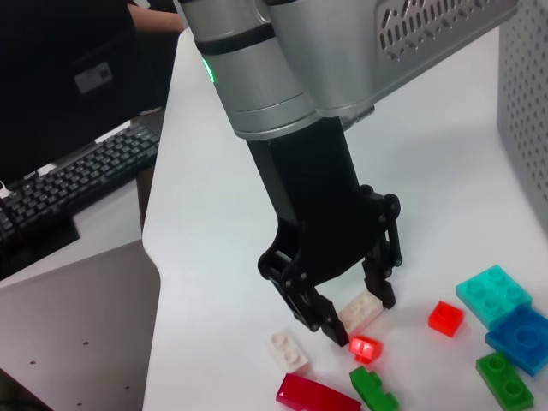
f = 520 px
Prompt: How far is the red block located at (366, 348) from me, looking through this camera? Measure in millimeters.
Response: Approx. 312 millimeters.

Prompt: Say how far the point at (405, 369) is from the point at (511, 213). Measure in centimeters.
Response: Approx. 14 centimeters.

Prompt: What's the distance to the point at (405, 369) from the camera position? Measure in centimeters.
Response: Approx. 31 centimeters.

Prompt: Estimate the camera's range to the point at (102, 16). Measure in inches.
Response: Approx. 28 inches.

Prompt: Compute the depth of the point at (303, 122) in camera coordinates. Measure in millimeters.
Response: Approx. 215 millimeters.

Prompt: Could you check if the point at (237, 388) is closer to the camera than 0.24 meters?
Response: Nope.

